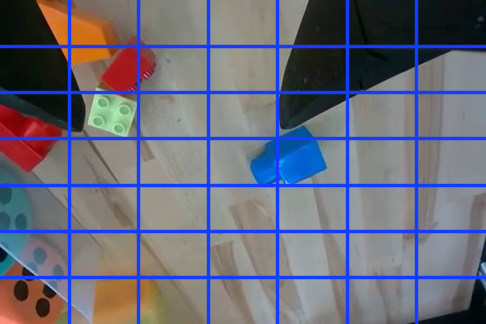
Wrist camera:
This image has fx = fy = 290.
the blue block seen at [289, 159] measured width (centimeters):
5.8
